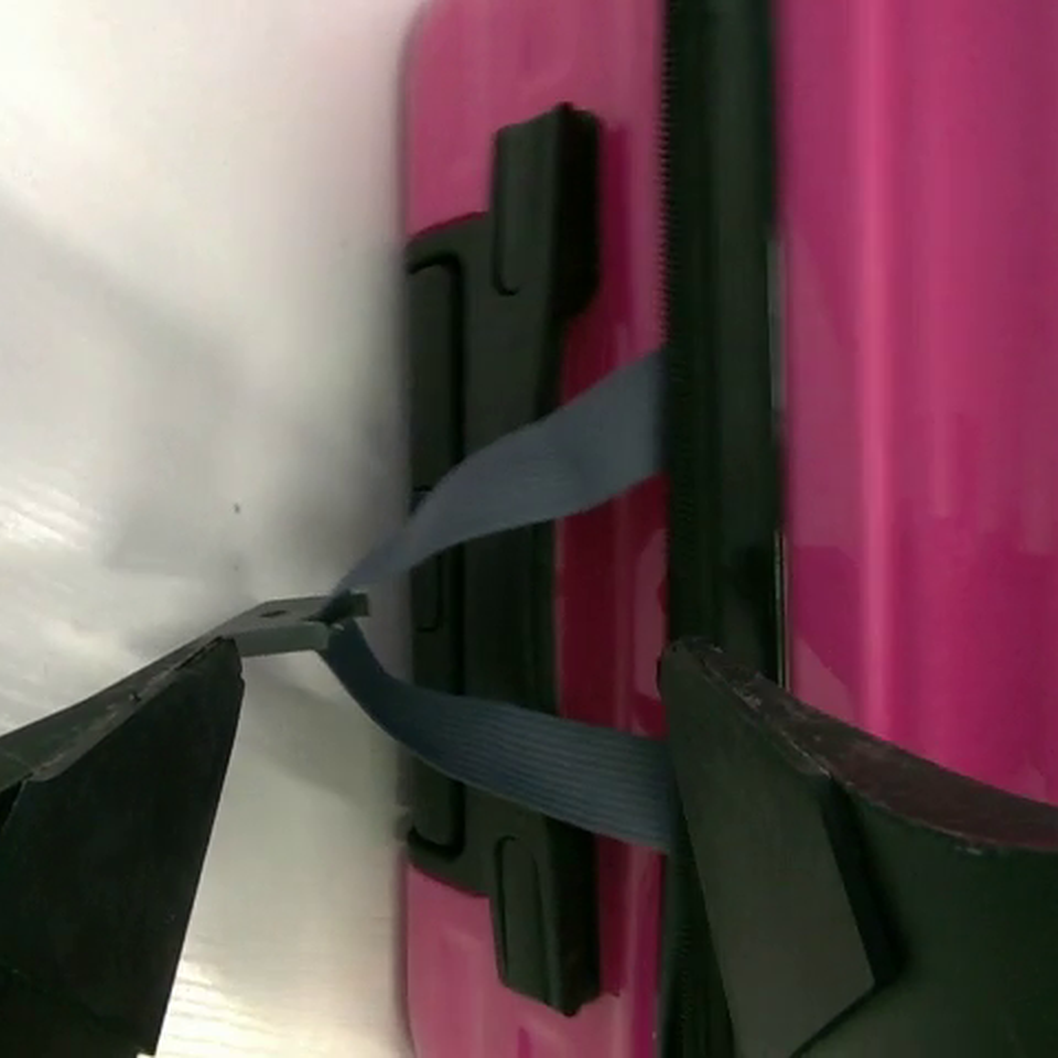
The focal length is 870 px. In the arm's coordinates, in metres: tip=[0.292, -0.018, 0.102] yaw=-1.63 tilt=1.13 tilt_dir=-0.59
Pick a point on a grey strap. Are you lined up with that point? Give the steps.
Grey strap: pixel (600, 781)
Where the gripper would land, going straight down: (281, 619)
Gap right in the image ≈ 0.045 m
Gap up in the image ≈ -0.034 m
Image right, in the arm's axes = (cos(yaw), sin(yaw)) = (cos(-1.63), sin(-1.63)) = (-0.059, -0.998)
Image up, in the arm's axes = (-sin(yaw), cos(yaw)) = (0.998, -0.059)
Move = gap right × image right + gap up × image up = 0.045 × (-0.059, -0.998) + (-0.034) × (0.998, -0.059) = (-0.037, -0.043) m
Target = tip + move = (0.292, -0.018) + (-0.037, -0.043) = (0.255, -0.061) m
Distance to move = √((-0.037)² + (-0.043)²) = 0.057 m
Lined up (within 0.02 m)? 0.057 ≥ 0.02, so no
